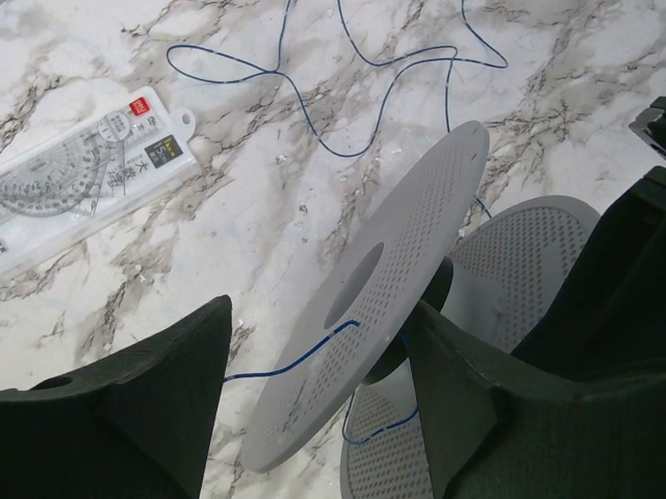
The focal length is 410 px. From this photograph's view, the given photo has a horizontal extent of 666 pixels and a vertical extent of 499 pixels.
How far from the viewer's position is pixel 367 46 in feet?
1.133

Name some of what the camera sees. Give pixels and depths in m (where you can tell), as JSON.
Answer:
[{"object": "protractor", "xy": [83, 172], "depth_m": 0.321}, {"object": "cable", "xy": [312, 349]}]

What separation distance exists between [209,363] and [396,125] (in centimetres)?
28.0

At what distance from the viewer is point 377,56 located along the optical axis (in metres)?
0.345

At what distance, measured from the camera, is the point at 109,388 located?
0.069m

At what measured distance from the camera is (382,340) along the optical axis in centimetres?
12.2

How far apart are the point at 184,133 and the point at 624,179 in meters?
0.380

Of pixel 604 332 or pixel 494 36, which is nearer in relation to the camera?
pixel 604 332

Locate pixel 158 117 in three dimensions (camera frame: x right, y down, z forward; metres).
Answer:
(-0.143, -0.110, 0.326)

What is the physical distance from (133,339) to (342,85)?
0.880 feet

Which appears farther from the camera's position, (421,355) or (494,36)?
(494,36)

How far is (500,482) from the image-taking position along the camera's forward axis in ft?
0.220

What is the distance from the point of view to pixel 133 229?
0.325m

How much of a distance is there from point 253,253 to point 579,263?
0.803 feet

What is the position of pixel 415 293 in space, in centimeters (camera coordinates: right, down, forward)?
(2.4, 1.2, 12.3)

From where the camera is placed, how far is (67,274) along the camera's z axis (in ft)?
1.050

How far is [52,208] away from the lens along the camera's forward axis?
32.0 centimetres
